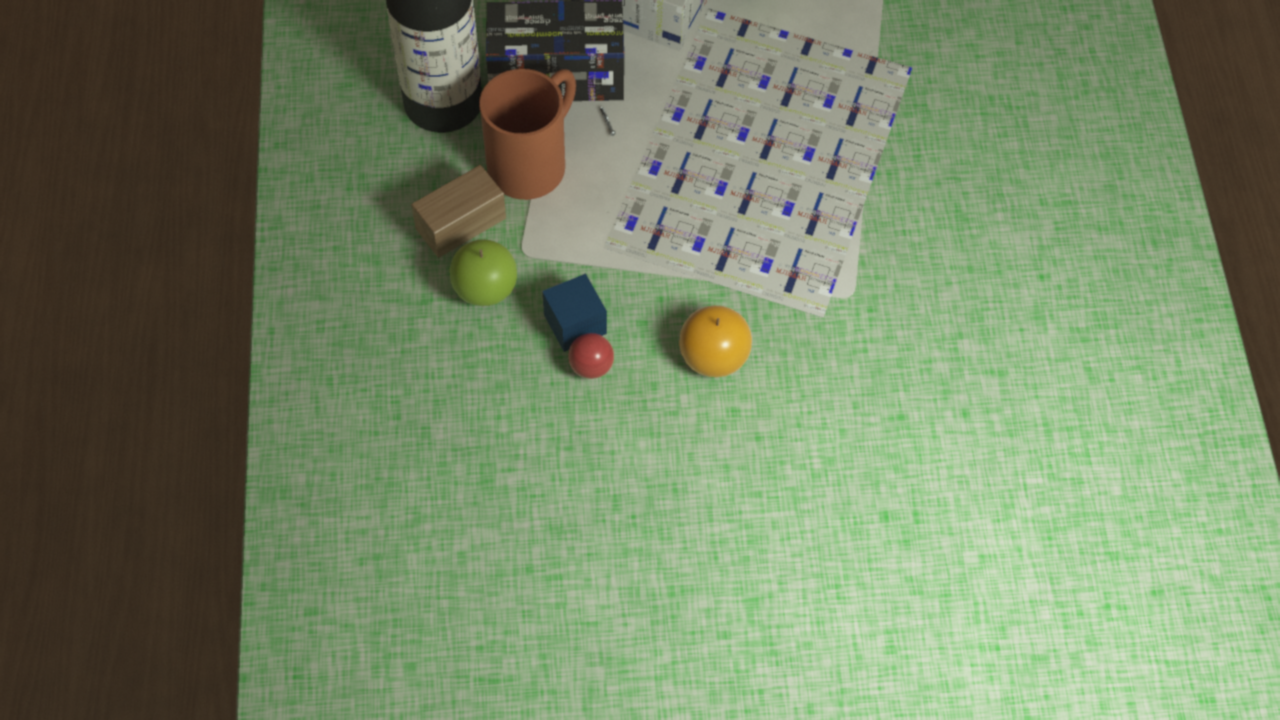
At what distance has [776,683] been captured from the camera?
1.414 metres

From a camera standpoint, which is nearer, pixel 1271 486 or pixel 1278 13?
pixel 1271 486

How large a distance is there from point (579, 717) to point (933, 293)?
503 millimetres

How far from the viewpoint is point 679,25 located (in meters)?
1.678

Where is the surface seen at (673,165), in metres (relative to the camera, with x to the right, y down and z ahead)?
(0.031, -0.182, 1.648)

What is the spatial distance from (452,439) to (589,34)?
15.91 inches

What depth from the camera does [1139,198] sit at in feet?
5.386

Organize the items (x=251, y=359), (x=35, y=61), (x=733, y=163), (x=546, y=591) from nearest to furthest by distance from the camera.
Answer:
(x=546, y=591)
(x=251, y=359)
(x=733, y=163)
(x=35, y=61)

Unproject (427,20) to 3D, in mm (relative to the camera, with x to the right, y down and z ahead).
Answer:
(-183, -293, 1518)

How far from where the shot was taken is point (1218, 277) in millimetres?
1602

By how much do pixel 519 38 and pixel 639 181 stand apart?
172 mm

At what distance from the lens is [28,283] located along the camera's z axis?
2372 millimetres

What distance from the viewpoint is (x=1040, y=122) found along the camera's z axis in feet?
5.515

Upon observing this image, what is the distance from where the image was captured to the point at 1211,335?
5.162 ft

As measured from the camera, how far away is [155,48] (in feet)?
8.406

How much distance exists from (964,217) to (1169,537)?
13.76 inches

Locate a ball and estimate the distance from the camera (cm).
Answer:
(591, 356), 151.0 cm
